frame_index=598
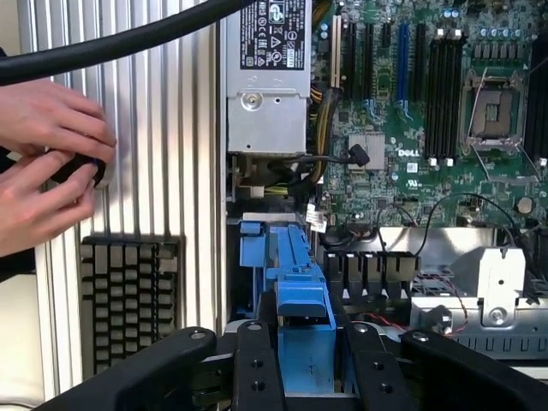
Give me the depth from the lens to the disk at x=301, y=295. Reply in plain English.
I'd estimate 12.2 centimeters.

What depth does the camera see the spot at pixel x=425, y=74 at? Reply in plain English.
Its depth is about 40.8 centimeters.

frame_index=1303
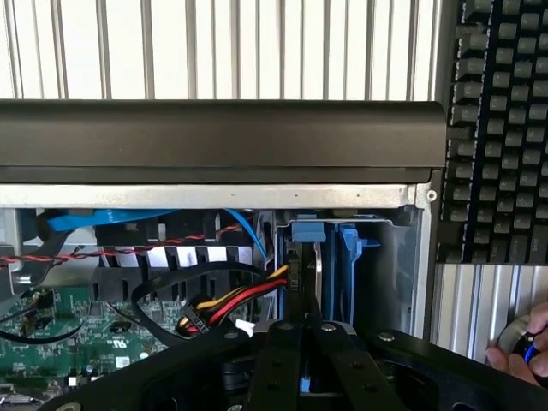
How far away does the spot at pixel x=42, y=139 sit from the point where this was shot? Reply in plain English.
I'd estimate 14.5 centimeters.

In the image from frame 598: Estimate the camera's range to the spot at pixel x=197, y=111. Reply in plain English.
Looks like 43.3 centimeters.

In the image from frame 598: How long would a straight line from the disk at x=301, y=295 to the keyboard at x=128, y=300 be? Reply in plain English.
Approximately 36.8 centimeters.

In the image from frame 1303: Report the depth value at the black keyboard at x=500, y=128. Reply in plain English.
Its depth is about 28.4 centimeters.

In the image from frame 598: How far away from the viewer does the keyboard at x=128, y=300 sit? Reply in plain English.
Close to 42.4 centimeters.

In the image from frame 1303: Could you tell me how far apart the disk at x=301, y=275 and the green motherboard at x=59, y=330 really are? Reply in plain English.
About 27.5 centimeters.

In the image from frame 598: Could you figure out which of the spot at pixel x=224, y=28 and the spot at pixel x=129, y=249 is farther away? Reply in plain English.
The spot at pixel x=129, y=249 sits farther back.

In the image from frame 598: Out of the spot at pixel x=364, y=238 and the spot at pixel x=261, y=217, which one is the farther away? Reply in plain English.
I think the spot at pixel x=364, y=238.

